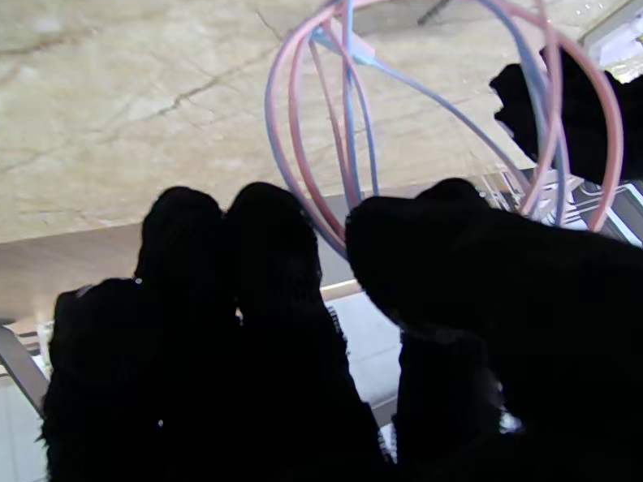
The range from the camera to the surface at (230, 10) is 24 centimetres.
From the lens, the surface at (360, 71) is about 34 centimetres away.
The range from the camera to the surface at (58, 257) is 45 centimetres.
